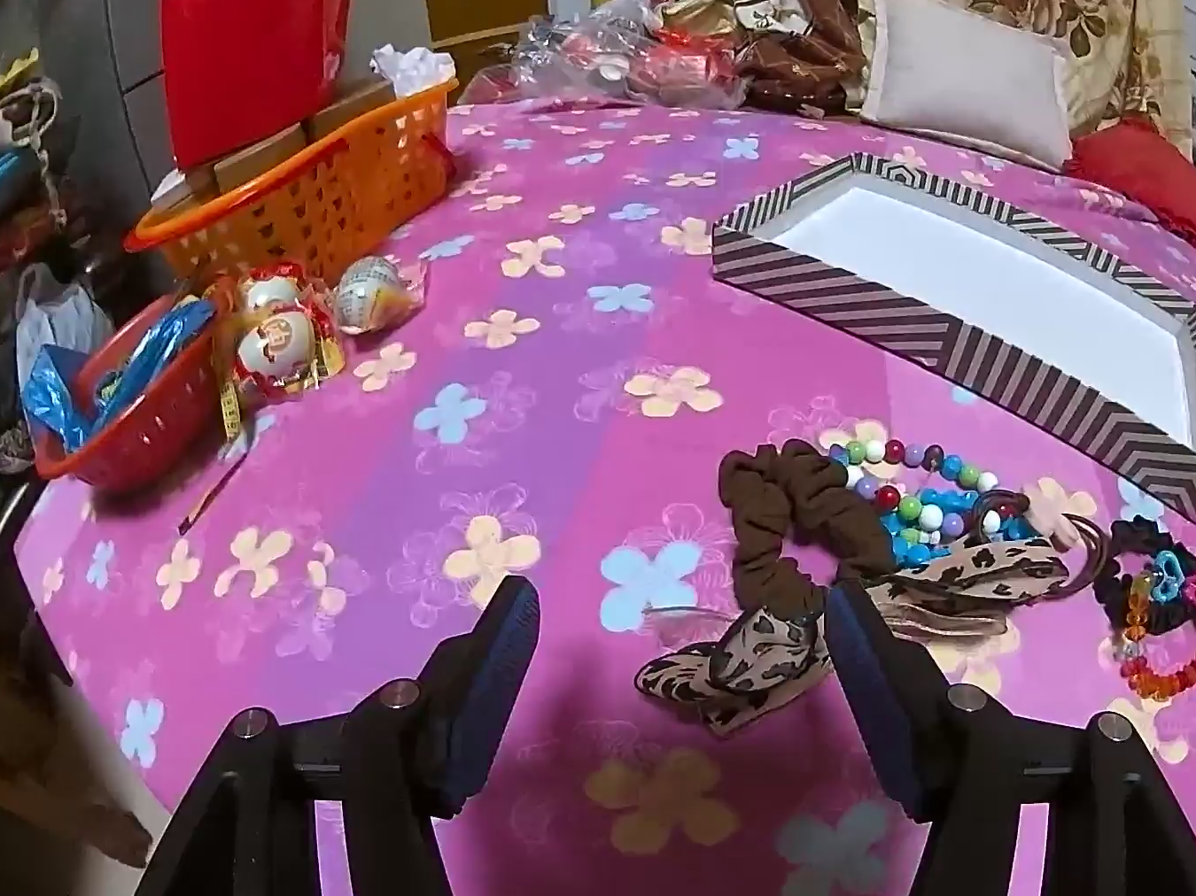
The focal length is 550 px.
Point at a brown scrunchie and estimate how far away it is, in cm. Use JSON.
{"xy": [767, 489], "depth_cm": 19.7}
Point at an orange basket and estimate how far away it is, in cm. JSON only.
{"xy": [320, 209], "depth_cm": 30.8}
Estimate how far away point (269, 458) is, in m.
0.236
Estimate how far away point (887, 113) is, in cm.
74.1
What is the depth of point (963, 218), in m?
0.383
